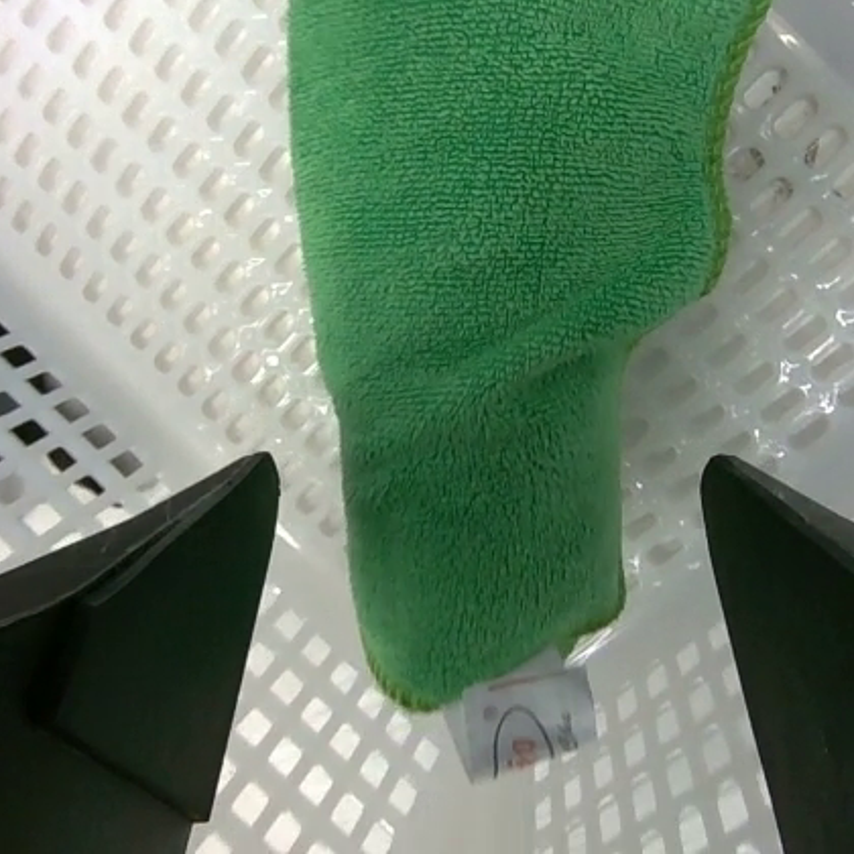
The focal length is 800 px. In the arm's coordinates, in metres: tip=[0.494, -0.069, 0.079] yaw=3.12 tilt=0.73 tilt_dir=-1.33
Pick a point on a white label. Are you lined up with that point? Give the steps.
White label: at (517, 720)
Spot straight below the gripper: (488, 474)
Error right in the image ~ 0.007 m
Error up in the image ~ -0.048 m
Image right, in the arm's axes = (cos(yaw), sin(yaw)) = (cos(3.12), sin(3.12)) = (-1.000, 0.022)
Image up, in the arm's axes = (-sin(yaw), cos(yaw)) = (-0.022, -1.000)
Move = error right * image right + error up * image up = 0.007 * (-1.000, 0.022) + (-0.048) * (-0.022, -1.000) = (-0.006, 0.048) m
Goal = tip + move = (0.494, -0.069) + (-0.006, 0.048) = (0.488, -0.021) m
Length of the move = sqrt((-0.006)**2 + 0.048**2) = 0.048 m
Lined up (within 0.02 m)? 0.048 >= 0.02, so no
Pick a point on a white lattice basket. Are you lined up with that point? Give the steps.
White lattice basket: at (70, 306)
Spot straight below the gripper: (488, 474)
Error right in the image ~ -0.147 m
Error up in the image ~ 0.023 m
Image right, in the arm's axes = (cos(yaw), sin(yaw)) = (cos(3.12), sin(3.12)) = (-1.000, 0.022)
Image up, in the arm's axes = (-sin(yaw), cos(yaw)) = (-0.022, -1.000)
Move = error right * image right + error up * image up = -0.147 * (-1.000, 0.022) + 0.023 * (-0.022, -1.000) = (0.146, -0.026) m
Goal = tip + move = (0.494, -0.069) + (0.146, -0.026) = (0.640, -0.095) m
Length of the move = sqrt(0.146**2 + (-0.026)**2) = 0.148 m
Lined up (within 0.02 m)? 0.148 >= 0.02, so no
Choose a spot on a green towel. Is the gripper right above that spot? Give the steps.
Green towel: at (517, 49)
Spot straight below the gripper: (488, 474)
Error right in the image ~ 0.007 m
Error up in the image ~ 0.073 m
Image right, in the arm's axes = (cos(yaw), sin(yaw)) = (cos(3.12), sin(3.12)) = (-1.000, 0.022)
Image up, in the arm's axes = (-sin(yaw), cos(yaw)) = (-0.022, -1.000)
Move = error right * image right + error up * image up = 0.007 * (-1.000, 0.022) + 0.073 * (-0.022, -1.000) = (-0.009, -0.073) m
Goal = tip + move = (0.494, -0.069) + (-0.009, -0.073) = (0.485, -0.142) m
Length of the move = sqrt((-0.009)**2 + (-0.073)**2) = 0.074 m
Lined up (within 0.02 m)? 0.074 >= 0.02, so no
